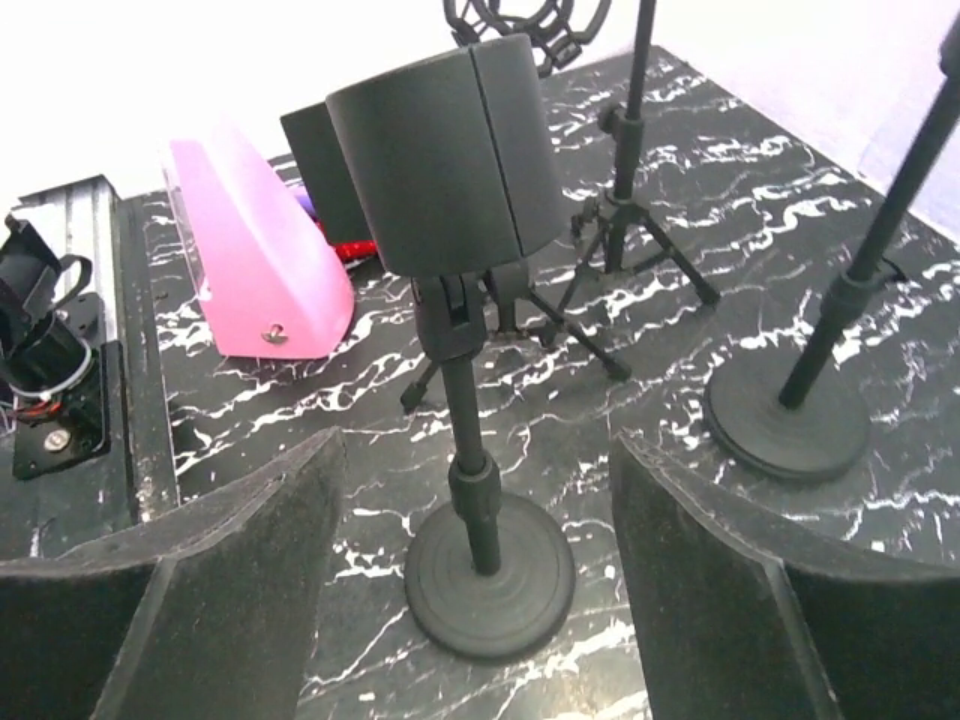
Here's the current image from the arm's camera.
Project the fingertip-to-clip stand located at 795,428 vector onto the approach axis: how long is it?
15.3cm
How far must the arm move sideways so the gripper is aligned with the round-based stand located at 498,618?
1.2cm to the right
The clip stand located at 795,428, left or right of the fingertips, and how much?
22.3cm to the right
In gripper-forward terms, how far away is the round-based stand located at 498,618 from the tips?
3.4cm
